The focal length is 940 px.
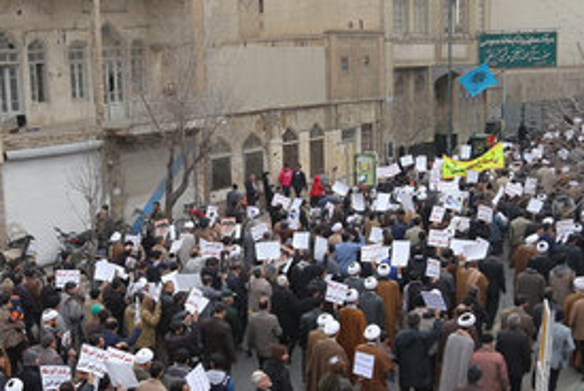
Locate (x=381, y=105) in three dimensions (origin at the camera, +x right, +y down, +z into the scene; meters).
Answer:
(3.41, -3.47, 37.40)

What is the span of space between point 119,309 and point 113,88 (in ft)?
62.7

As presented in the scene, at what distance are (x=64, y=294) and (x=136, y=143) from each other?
1397 centimetres

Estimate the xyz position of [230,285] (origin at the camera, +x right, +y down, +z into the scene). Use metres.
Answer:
(-0.95, 1.38, 14.28)

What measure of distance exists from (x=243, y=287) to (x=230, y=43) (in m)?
22.8

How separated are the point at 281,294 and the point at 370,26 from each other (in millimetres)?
25854

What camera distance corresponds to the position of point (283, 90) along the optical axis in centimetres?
3523

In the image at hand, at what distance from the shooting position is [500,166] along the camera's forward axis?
24946 millimetres

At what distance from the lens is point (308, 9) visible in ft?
129

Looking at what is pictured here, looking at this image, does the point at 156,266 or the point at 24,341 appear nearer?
the point at 24,341

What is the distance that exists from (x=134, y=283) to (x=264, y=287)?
2.27 metres

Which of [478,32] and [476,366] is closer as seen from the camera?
[476,366]

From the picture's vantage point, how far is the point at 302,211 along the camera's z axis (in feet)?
67.7

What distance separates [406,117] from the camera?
127 feet

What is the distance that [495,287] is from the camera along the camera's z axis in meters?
15.2

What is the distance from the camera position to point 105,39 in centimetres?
3101

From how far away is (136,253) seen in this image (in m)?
17.3

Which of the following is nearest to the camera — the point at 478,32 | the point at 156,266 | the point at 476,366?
the point at 476,366

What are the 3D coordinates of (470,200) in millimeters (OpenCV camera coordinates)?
(3916, 142, 21346)

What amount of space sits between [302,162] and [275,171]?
1.86m

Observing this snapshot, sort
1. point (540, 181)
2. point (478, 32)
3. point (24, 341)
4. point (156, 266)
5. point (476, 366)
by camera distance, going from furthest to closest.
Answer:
point (478, 32) > point (540, 181) > point (156, 266) > point (24, 341) > point (476, 366)

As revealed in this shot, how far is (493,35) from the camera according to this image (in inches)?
1699

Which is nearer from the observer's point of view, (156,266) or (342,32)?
(156,266)
